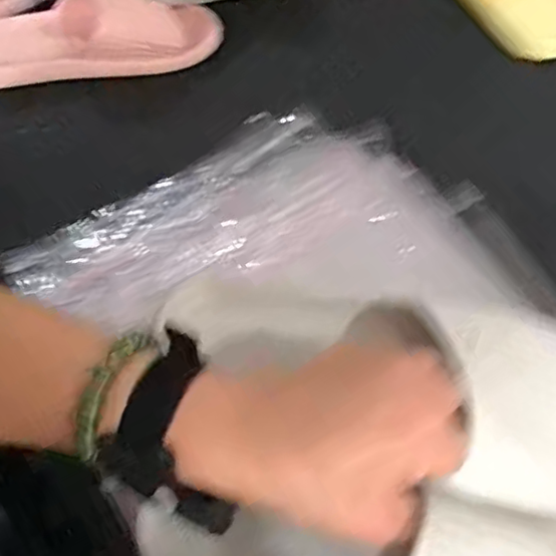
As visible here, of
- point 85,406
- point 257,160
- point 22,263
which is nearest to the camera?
point 85,406

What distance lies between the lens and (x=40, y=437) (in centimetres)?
33.9

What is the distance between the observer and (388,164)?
1.841ft

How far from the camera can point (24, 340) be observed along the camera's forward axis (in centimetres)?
32.5

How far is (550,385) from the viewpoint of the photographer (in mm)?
348

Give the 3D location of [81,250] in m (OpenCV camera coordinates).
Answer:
(-0.155, -0.022, 0.512)

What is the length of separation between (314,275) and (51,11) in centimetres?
38.7

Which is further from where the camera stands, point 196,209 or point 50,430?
point 196,209

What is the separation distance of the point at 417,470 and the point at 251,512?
0.109 meters

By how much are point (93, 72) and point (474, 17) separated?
444mm

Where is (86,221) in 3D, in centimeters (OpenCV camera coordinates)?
(-15.6, -4.6, 52.8)

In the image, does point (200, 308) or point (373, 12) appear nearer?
point (200, 308)

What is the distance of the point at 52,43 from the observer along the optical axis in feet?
2.046

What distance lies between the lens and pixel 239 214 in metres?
0.542

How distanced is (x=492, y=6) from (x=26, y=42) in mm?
513

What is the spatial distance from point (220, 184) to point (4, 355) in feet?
0.905

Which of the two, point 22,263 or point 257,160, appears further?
point 257,160

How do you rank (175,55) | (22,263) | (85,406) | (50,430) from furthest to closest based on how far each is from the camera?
(175,55), (22,263), (50,430), (85,406)

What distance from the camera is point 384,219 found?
1.752ft

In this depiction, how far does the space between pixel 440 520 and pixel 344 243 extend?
10.41 inches

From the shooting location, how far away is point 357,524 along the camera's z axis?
0.954 ft

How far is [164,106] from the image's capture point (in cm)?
67.9

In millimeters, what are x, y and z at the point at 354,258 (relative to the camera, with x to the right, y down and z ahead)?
(59, -16, 516)
